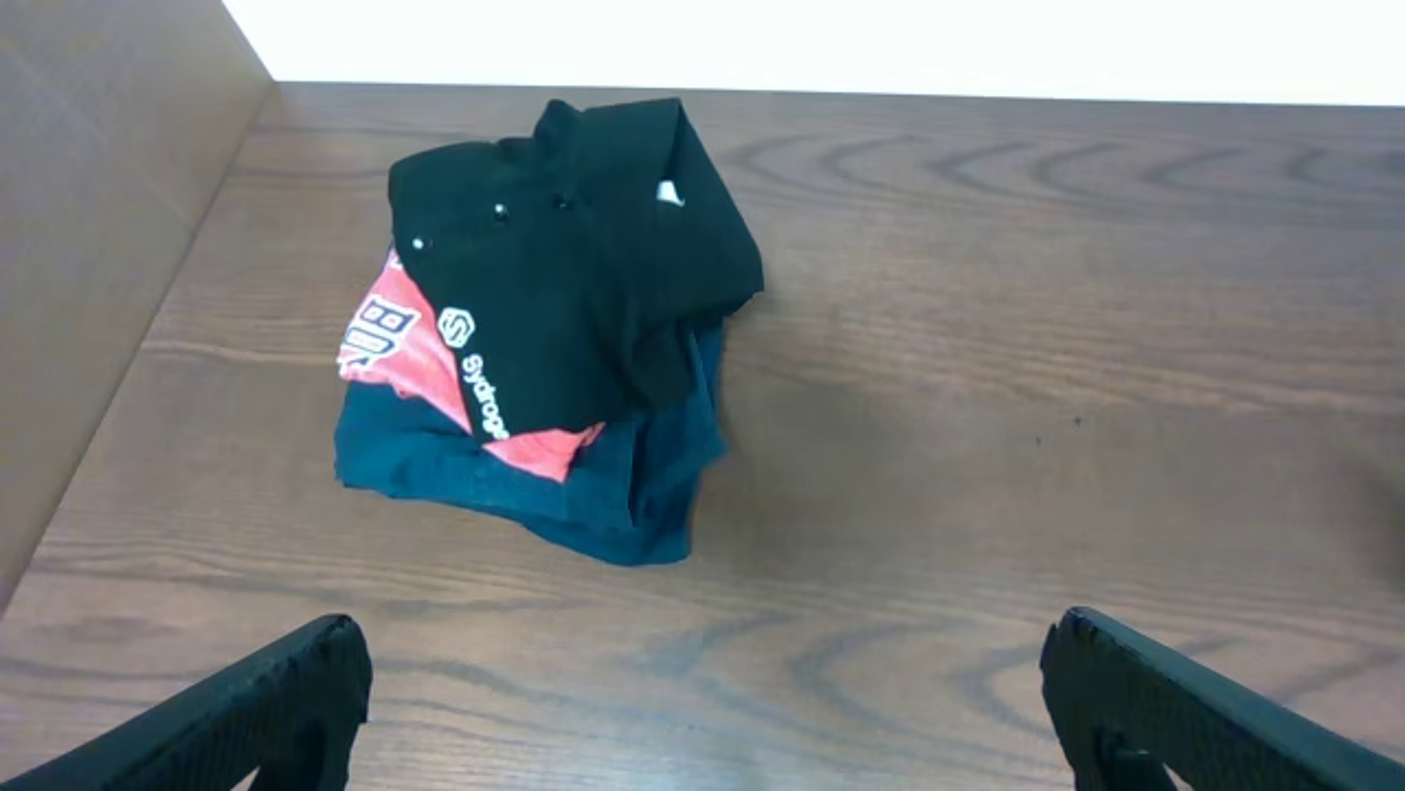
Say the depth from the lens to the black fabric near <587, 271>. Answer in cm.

About 43.3cm.

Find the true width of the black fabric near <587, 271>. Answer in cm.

About 19.7cm.

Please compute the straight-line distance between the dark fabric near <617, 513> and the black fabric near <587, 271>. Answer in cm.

About 15.2cm.

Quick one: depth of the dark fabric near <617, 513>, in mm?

About 453mm.

